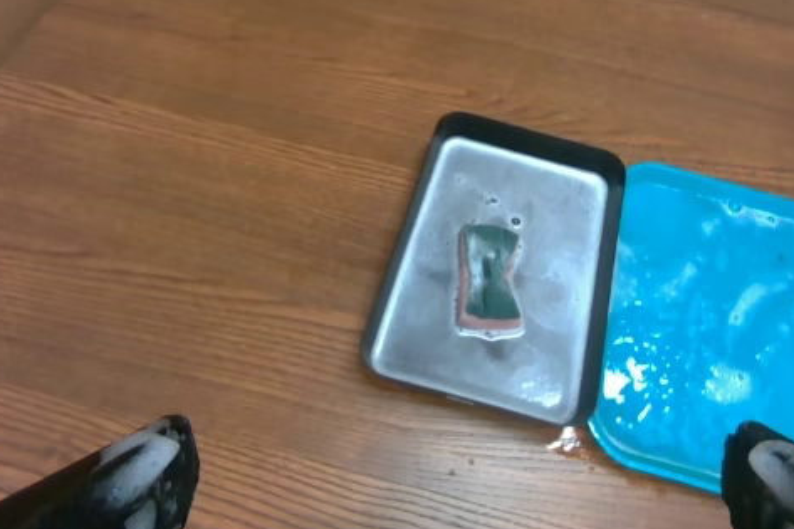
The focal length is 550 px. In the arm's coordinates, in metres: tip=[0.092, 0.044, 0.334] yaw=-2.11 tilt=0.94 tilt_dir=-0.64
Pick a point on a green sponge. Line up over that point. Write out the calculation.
Green sponge: pixel (491, 277)
Where the gripper would land: (395, 512)
Gap right in the image ≈ 0.070 m
Gap up in the image ≈ 0.182 m
Image right, in the arm's axes = (cos(yaw), sin(yaw)) = (cos(-2.11), sin(-2.11)) = (-0.513, -0.858)
Image up, in the arm's axes = (-sin(yaw), cos(yaw)) = (0.858, -0.513)
Move = gap right × image right + gap up × image up = 0.070 × (-0.513, -0.858) + 0.182 × (0.858, -0.513) = (0.120, -0.153) m
Goal = tip + move = (0.092, 0.044) + (0.120, -0.153) = (0.212, -0.109) m
Length of the move = √(0.120² + (-0.153)²) = 0.194 m
Lined up before moving (within 0.02 m)? 0.194 ≥ 0.02, so no
